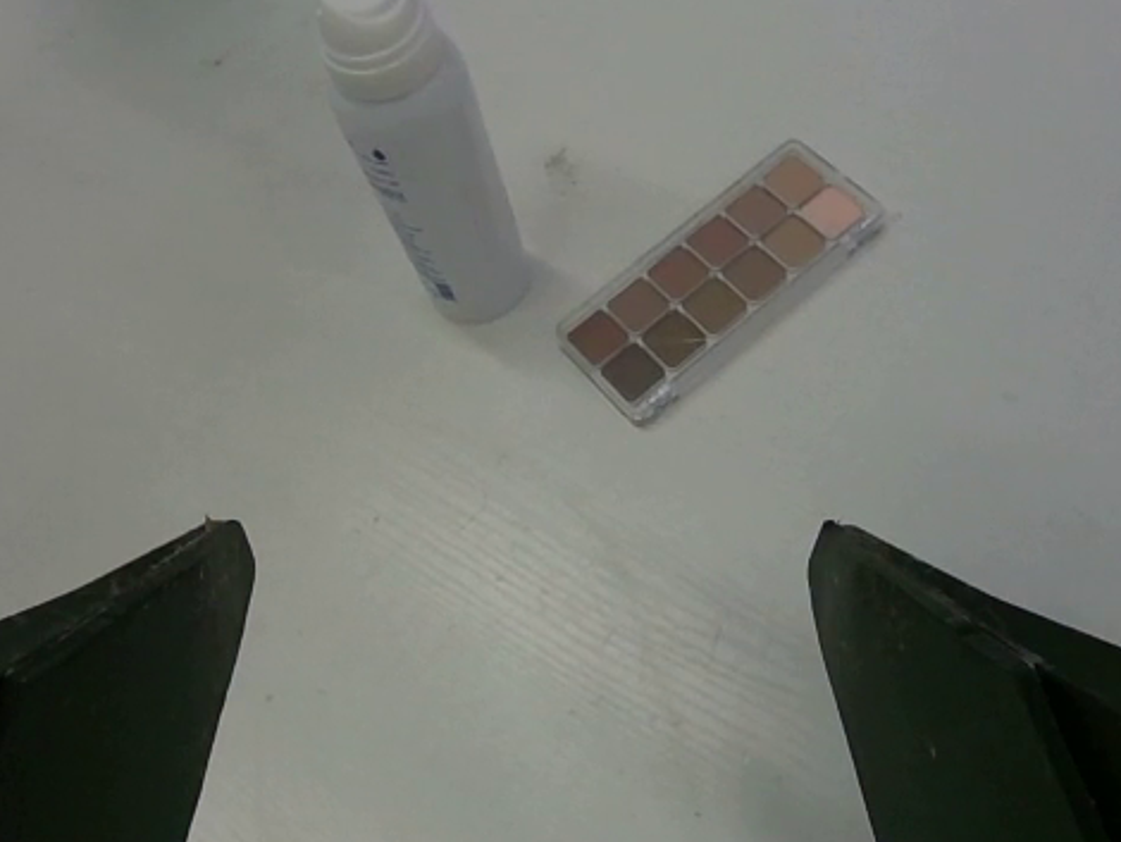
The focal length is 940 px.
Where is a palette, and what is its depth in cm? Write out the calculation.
Pixel: (795, 218)
Edge pixels: (594, 383), (842, 177)
Apparent size = √((842 − 594)² + (383 − 177)²) = 322 px
Actual size ≈ 13.2 cm
Depth = focal length × actual size / apparent size = 940 × 13.2 / 322 = 38.5 cm
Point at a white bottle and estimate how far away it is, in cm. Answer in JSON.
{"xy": [401, 91], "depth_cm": 26.8}
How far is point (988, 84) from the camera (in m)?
0.386
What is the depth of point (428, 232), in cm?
32.5
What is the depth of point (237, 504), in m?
0.370
